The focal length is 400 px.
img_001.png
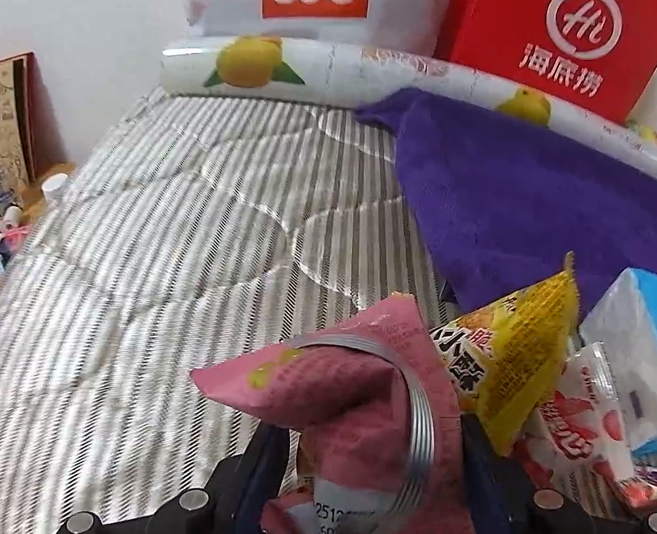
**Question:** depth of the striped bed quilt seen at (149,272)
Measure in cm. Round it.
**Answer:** about 20 centimetres

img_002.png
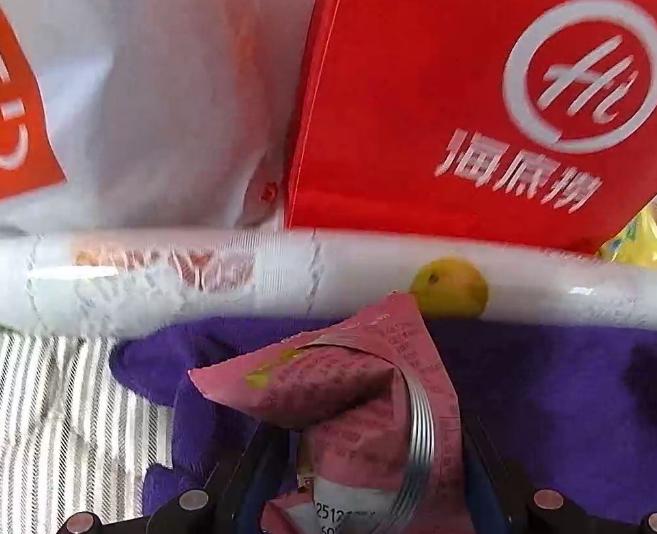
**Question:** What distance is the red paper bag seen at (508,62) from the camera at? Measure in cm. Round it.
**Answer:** about 13 centimetres

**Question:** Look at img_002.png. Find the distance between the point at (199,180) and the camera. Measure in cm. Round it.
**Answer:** about 18 centimetres

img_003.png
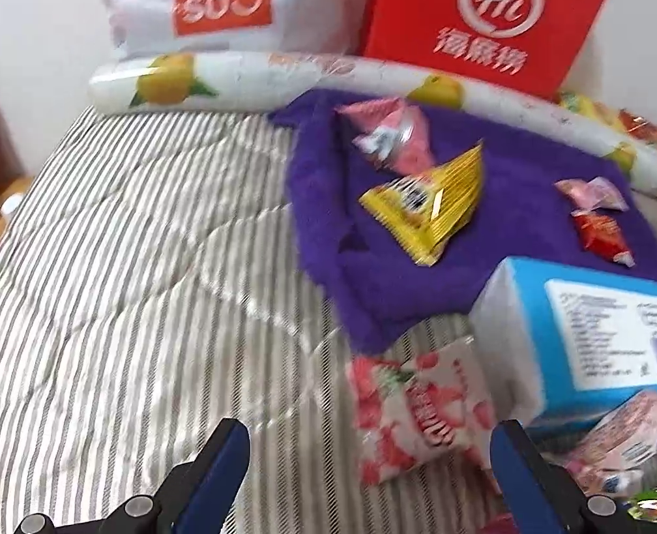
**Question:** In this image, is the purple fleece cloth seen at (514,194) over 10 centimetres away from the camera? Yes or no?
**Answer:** yes

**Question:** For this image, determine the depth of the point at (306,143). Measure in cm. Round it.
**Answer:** about 28 centimetres

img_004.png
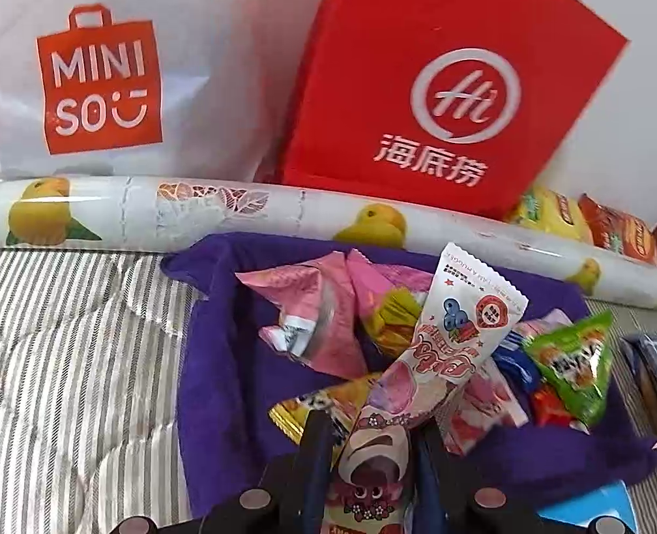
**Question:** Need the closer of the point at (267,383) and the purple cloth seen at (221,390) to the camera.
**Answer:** the purple cloth seen at (221,390)

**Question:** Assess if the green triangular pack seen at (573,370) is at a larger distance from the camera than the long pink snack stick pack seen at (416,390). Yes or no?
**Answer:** yes

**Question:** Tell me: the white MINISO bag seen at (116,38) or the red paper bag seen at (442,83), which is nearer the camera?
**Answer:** the white MINISO bag

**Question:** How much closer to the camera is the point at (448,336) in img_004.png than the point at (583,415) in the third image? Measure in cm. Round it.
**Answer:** 4 centimetres

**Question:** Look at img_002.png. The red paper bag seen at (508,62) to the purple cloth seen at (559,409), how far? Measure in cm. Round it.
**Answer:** about 20 centimetres

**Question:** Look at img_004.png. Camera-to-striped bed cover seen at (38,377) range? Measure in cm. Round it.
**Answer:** about 20 centimetres

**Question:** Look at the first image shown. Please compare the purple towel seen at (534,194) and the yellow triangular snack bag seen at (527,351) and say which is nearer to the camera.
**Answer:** the yellow triangular snack bag

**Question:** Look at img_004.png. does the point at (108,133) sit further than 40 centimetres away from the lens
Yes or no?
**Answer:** no

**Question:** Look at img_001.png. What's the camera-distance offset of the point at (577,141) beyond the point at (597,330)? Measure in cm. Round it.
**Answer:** about 14 centimetres

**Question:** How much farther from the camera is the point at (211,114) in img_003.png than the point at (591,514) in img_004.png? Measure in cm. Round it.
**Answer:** 19 centimetres

